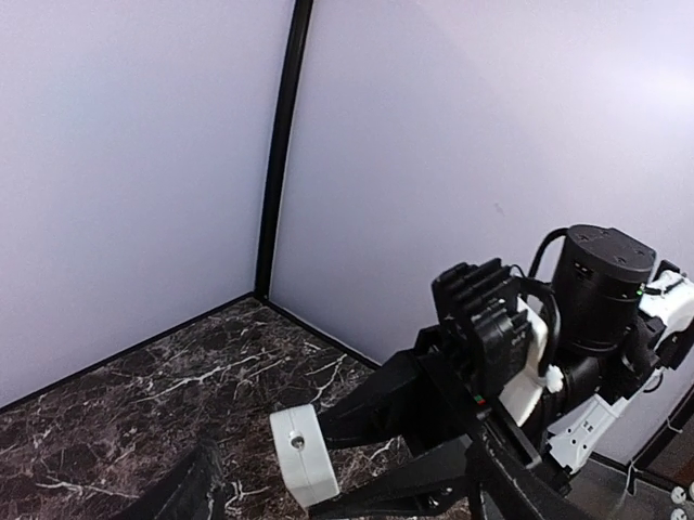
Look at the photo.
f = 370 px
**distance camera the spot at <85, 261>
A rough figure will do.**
Around 0.55 metres.

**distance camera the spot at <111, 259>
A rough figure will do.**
Around 0.59 metres.

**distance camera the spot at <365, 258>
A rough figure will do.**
Around 0.80 metres.

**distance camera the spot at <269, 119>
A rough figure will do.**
Around 0.79 metres.

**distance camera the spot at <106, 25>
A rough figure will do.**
Around 0.41 metres.

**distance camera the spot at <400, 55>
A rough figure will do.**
Around 0.62 metres.

